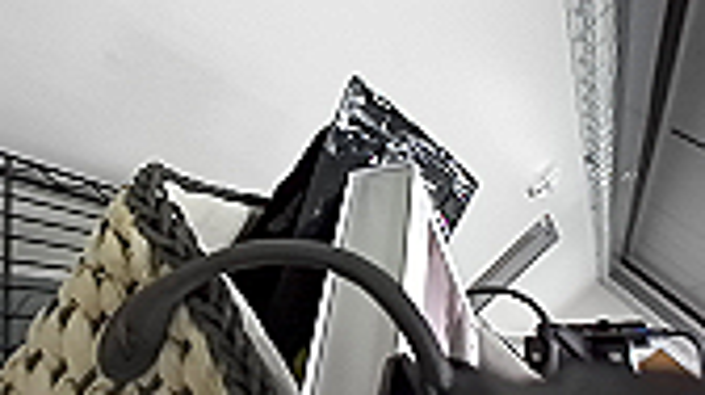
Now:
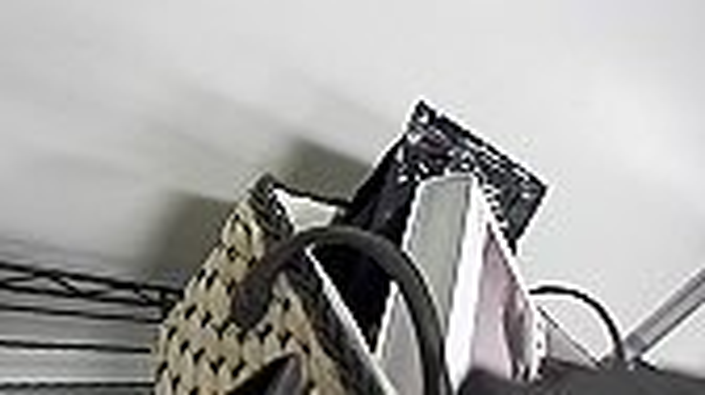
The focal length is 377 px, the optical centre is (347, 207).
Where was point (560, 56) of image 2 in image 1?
[376, 18]
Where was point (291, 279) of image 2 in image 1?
moved
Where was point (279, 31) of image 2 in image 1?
out of view
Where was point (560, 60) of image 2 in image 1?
[377, 22]
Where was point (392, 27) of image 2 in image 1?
out of view
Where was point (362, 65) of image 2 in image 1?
out of view
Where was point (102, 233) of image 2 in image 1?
out of view
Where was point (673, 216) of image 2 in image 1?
[494, 175]
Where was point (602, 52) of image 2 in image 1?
[411, 21]
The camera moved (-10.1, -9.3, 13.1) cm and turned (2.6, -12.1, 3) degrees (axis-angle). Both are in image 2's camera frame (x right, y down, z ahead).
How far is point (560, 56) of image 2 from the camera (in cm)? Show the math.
In image 1: (376, 18)
Lens distortion: small
With the camera's turn undone = (376, 18) rotated by (-2.6, 12.1, -3) degrees = (447, 29)
Shift in x = 447 - 560 = -113 px
Pixels from centre = 447 - 347 = 100 px
Depth = (focal length * move right - pixels from centre * move ahead) / shift = (377 * (-10.1) - 100 * 13.1) / (-113) = (-3807.7 - 1310) / (-113) = -5117.7 / (-113) = 45.3 cm
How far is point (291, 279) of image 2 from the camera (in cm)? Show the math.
In image 1: it moved, so can't triangulate
Depth ~ 19.5 cm
